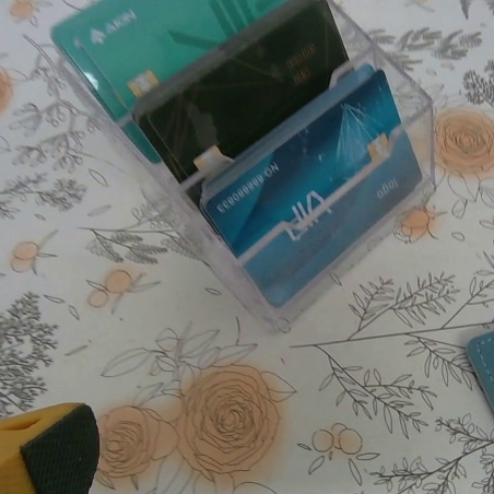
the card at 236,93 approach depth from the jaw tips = 103 mm
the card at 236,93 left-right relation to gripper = left
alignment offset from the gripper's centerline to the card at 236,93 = left 25 mm, then up 60 mm
